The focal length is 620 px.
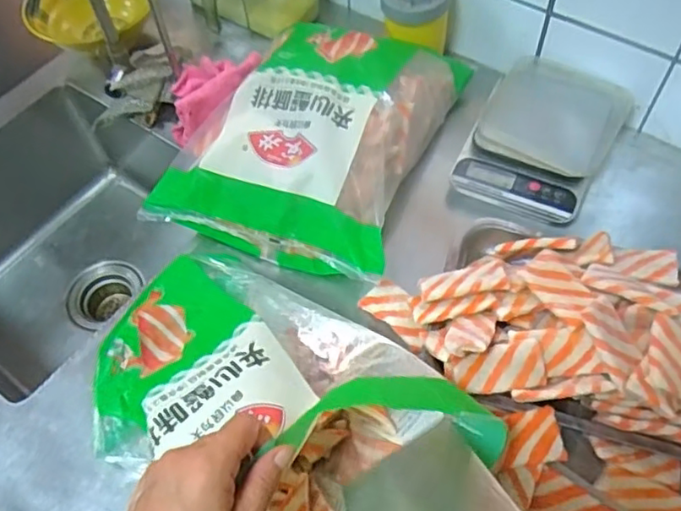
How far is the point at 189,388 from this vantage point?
0.499 metres

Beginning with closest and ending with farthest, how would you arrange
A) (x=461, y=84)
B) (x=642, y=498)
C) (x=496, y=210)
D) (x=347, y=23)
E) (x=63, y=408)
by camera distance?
(x=642, y=498) < (x=63, y=408) < (x=496, y=210) < (x=461, y=84) < (x=347, y=23)

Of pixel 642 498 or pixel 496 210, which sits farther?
pixel 496 210

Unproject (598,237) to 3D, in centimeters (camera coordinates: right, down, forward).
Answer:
(25.8, -1.7, 62.7)

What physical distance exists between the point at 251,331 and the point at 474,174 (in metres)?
0.346

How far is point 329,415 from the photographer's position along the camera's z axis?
1.847ft

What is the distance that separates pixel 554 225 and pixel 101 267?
2.081ft

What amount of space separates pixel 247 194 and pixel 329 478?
1.011 ft

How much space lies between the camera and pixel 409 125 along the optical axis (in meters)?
0.710

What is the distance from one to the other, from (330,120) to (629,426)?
16.65 inches

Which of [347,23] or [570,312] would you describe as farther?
[347,23]

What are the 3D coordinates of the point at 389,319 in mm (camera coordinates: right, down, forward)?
(51, 67, 645)

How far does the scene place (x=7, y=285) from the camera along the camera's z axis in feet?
2.978

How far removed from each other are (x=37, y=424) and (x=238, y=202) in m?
0.304

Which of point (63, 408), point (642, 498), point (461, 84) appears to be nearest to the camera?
point (642, 498)

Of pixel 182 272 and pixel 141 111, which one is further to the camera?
pixel 141 111

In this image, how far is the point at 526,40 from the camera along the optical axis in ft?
2.585

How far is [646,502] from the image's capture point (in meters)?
0.540

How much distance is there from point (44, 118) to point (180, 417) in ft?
1.975

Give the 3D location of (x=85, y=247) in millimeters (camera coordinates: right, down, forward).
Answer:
(-392, -11, 950)

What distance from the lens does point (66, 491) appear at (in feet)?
1.878

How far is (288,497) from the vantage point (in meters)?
0.534

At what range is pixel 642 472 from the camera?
0.547 meters
